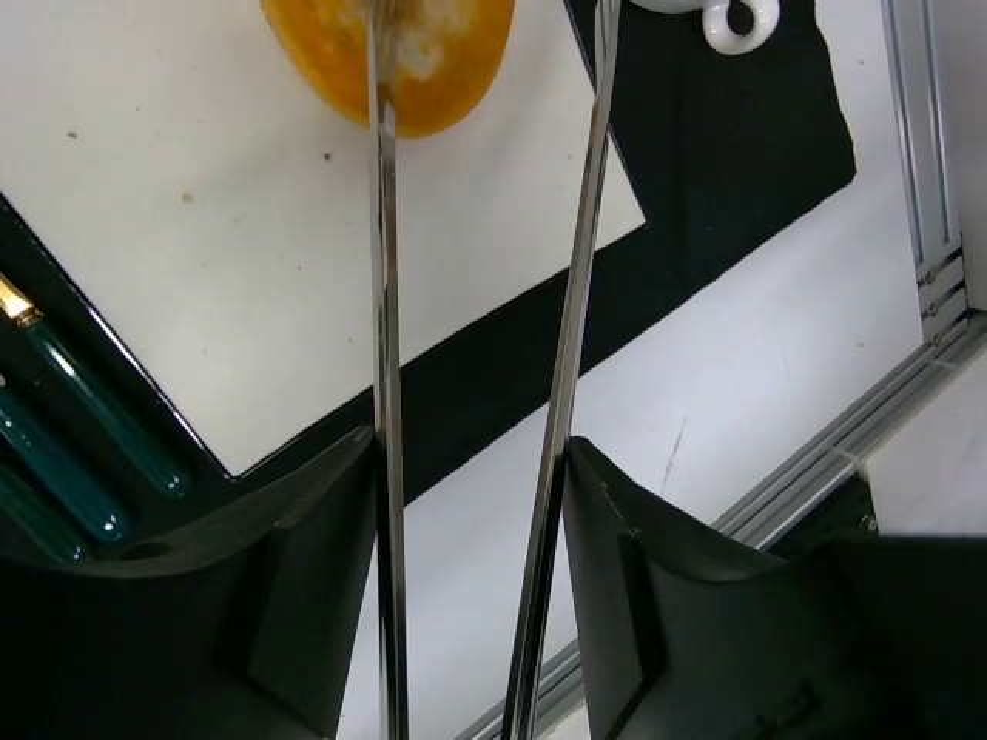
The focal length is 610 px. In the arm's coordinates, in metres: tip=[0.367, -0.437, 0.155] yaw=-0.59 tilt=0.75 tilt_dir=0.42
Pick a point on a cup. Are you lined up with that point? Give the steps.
Cup: at (720, 37)
Spot straight below the gripper: (356, 350)
Offset right in the picture ≈ 0.162 m
Offset up in the picture ≈ 0.130 m
Picture right, in the arm's axes = (cos(yaw), sin(yaw)) = (cos(-0.59), sin(-0.59)) = (0.831, -0.556)
Picture up, in the arm's axes = (-sin(yaw), cos(yaw)) = (0.556, 0.831)
Move = offset right * picture right + offset up * picture up = 0.162 * (0.831, -0.556) + 0.130 * (0.556, 0.831) = (0.207, 0.018) m
New position = tip + move = (0.367, -0.437) + (0.207, 0.018) = (0.574, -0.419) m
Distance to move = sqrt(0.207^2 + 0.018^2) = 0.208 m
Lined up (within 0.02 m)? 0.208 >= 0.02, so no
